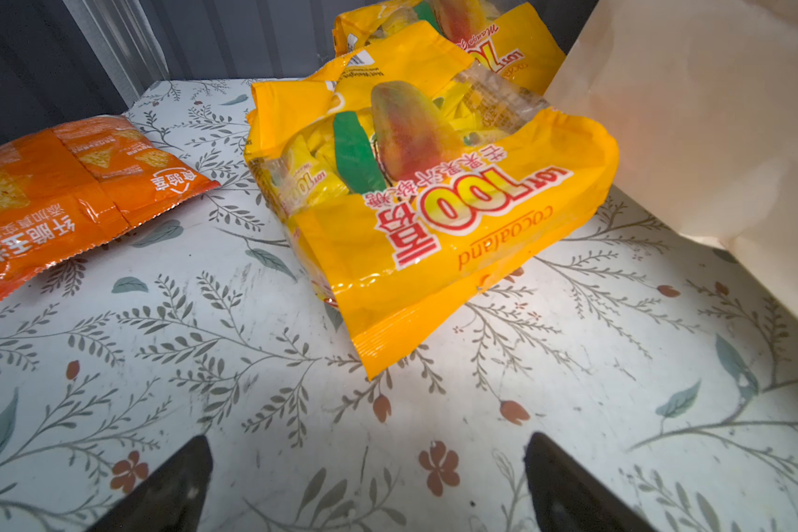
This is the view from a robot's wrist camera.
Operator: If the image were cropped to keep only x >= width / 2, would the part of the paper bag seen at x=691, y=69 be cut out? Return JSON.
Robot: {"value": "no"}
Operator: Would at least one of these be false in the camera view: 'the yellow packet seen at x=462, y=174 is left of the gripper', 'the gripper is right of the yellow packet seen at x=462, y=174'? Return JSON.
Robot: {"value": "yes"}
